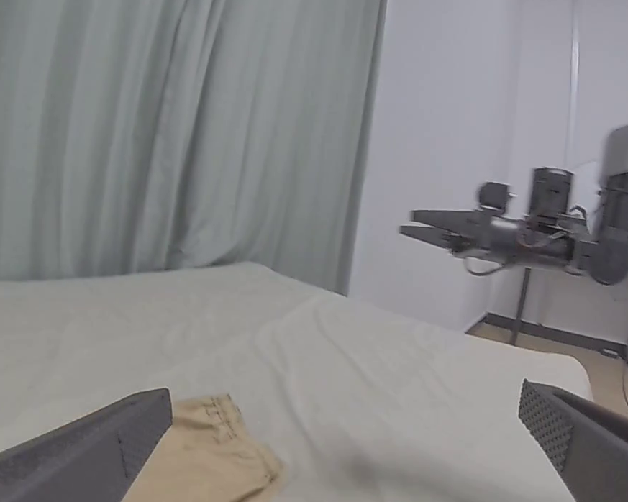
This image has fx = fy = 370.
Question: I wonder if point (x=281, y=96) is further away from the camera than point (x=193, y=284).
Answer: yes

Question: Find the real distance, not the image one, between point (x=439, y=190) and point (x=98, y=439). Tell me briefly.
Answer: That's roughly 2.24 meters.

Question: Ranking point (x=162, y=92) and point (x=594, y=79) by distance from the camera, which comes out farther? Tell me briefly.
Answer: Looks like point (x=594, y=79).

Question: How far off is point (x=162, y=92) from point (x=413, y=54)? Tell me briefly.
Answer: Around 1.61 meters, point to point.

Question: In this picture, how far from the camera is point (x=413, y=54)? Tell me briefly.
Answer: Roughly 2.10 meters from the viewpoint.

